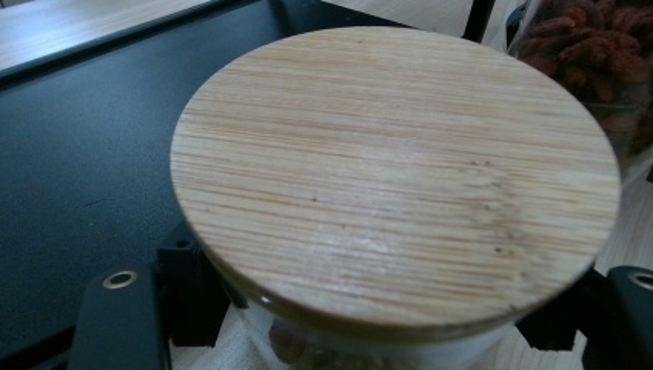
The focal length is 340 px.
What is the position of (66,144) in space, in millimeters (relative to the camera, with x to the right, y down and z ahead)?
(-128, -20, 164)

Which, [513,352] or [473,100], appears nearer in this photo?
[473,100]

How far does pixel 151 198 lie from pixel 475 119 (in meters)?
0.129

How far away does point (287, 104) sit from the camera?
66 mm

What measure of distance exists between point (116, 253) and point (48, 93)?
143 millimetres

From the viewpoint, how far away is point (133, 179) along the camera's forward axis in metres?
0.147

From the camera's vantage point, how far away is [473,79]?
0.236 ft

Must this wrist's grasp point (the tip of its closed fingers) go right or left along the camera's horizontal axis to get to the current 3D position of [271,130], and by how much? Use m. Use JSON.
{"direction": "left", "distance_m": 0.020}

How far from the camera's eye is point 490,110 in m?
0.065

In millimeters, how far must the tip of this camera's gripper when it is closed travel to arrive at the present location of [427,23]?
238

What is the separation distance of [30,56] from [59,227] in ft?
0.686

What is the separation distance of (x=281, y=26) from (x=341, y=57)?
0.199m

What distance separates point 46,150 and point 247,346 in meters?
0.140

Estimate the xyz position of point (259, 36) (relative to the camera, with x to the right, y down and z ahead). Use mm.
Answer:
(-48, -108, 241)

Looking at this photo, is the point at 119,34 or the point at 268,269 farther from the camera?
the point at 119,34

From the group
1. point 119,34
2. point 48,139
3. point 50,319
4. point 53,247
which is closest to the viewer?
point 50,319

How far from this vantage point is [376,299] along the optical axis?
0.136 ft

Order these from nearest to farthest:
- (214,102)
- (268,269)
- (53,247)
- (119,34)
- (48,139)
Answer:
(268,269), (214,102), (53,247), (48,139), (119,34)

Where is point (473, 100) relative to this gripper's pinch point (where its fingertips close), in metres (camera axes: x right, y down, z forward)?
(0.020, -0.024, -0.047)

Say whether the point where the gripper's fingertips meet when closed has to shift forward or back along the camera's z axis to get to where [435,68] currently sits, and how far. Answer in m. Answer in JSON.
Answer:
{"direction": "back", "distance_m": 0.039}

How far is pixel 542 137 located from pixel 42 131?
21.7cm

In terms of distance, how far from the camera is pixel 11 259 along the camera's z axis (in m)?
0.121

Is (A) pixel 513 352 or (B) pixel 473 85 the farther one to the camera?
(A) pixel 513 352

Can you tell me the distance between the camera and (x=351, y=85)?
0.070m

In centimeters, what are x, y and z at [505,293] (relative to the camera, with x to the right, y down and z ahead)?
(2.2, 1.4, 4.2)

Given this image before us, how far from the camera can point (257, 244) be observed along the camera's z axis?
1.82 inches

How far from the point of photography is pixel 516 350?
107 mm
